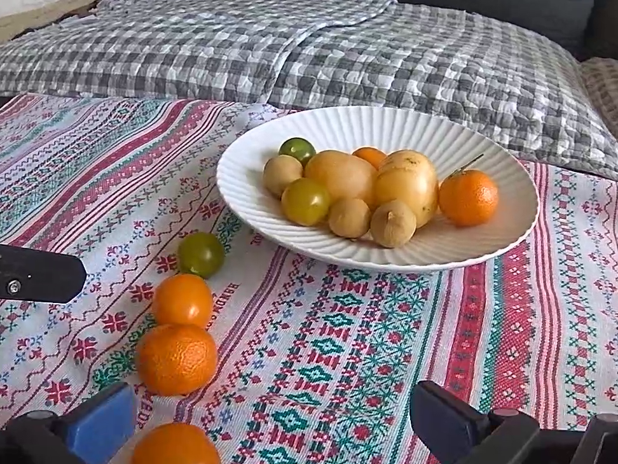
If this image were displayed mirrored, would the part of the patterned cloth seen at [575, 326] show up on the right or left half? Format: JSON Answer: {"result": "left"}
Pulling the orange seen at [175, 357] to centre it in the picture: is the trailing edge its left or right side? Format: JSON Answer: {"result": "left"}
